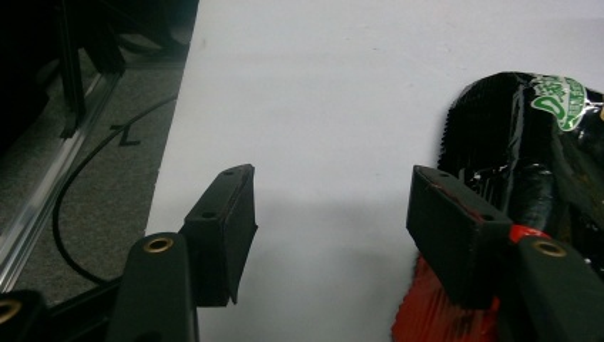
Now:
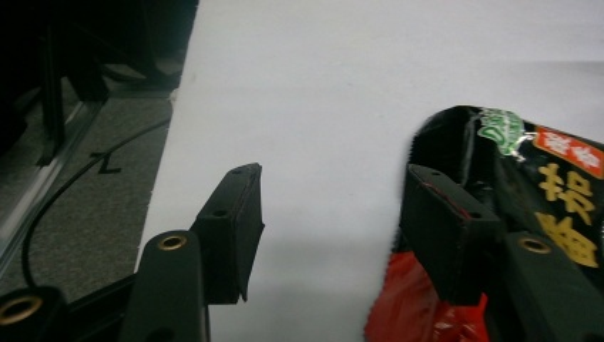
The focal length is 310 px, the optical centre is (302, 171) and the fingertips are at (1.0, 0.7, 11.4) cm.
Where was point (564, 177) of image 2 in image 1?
out of view
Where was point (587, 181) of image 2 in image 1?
out of view
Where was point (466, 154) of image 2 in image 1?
[515, 130]
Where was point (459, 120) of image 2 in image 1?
[505, 89]
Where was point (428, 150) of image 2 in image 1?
[466, 125]
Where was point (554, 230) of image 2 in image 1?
out of view
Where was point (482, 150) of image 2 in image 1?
[535, 125]
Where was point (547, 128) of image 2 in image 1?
out of view
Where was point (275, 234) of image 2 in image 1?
[292, 218]
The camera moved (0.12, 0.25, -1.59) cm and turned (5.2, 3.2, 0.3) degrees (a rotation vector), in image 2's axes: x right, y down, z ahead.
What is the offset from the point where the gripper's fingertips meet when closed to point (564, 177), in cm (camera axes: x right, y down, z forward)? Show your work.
Same point in image 1: out of view, so can't triangulate
Depth by eye: about 13.6 cm
Right of the camera = (x - centre x) * depth / focal length = (564 - 302) * 13.6 / 310 = 11.5 cm
Down from the camera = (y - centre y) * depth / focal length = (177 - 171) * 13.6 / 310 = 0.3 cm
Offset = (right, down, depth) - fingertips = (11.5, 0.3, 13.6) - (1.0, 0.7, 11.4) = (10.5, -0.4, 2.2) cm
Between the fingers? no
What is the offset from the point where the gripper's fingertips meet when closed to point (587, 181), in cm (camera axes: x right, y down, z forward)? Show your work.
Same point in image 1: out of view, so can't triangulate
Depth by eye: about 13.6 cm
Right of the camera = (x - centre x) * depth / focal length = (587 - 302) * 13.6 / 310 = 12.5 cm
Down from the camera = (y - centre y) * depth / focal length = (181 - 171) * 13.6 / 310 = 0.4 cm
Offset = (right, down, depth) - fingertips = (12.5, 0.4, 13.6) - (1.0, 0.7, 11.4) = (11.5, -0.3, 2.2) cm
Between the fingers? no
